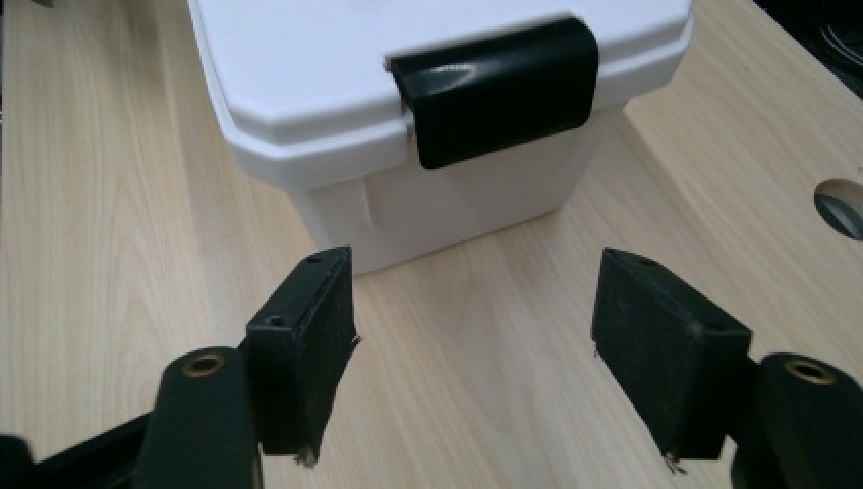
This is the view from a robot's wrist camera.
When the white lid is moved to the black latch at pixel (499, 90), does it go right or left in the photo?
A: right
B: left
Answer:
A: right
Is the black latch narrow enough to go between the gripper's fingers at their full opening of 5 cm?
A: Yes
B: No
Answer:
A: Yes
